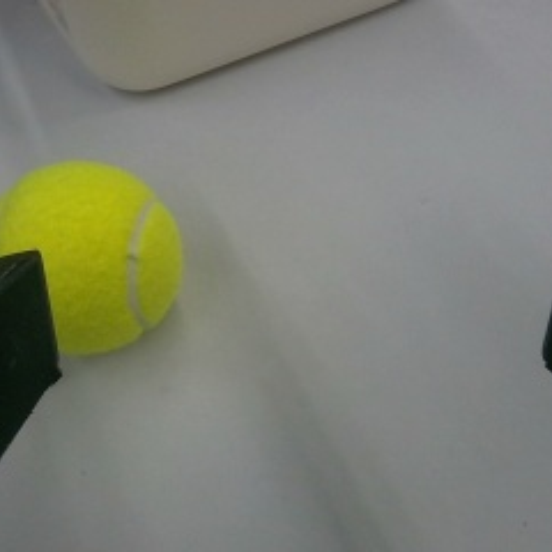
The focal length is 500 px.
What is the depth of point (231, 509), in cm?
16.5
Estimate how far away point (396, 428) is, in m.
0.180
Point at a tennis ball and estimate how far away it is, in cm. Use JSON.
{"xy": [79, 212], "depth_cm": 14.8}
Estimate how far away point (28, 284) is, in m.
0.082
